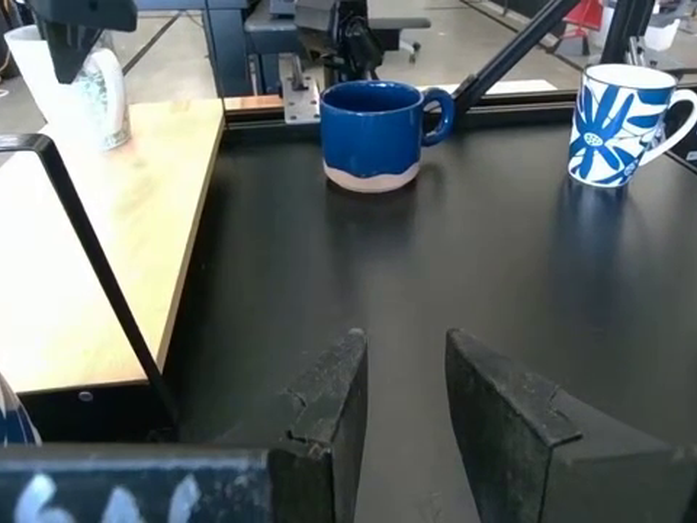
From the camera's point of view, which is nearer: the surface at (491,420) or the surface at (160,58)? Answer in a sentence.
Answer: Depth-wise, of the surface at (491,420) and the surface at (160,58), the nearer is the surface at (491,420).
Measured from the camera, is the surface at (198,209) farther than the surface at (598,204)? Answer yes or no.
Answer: No
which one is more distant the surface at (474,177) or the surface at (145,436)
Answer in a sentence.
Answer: Given the surface at (474,177) and the surface at (145,436), the farther one from the lens is the surface at (474,177).
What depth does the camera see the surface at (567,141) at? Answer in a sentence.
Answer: The depth of the surface at (567,141) is 57.5 cm.
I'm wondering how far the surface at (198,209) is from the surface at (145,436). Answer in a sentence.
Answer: As the crow flies, the surface at (145,436) to the surface at (198,209) is 18.3 cm.
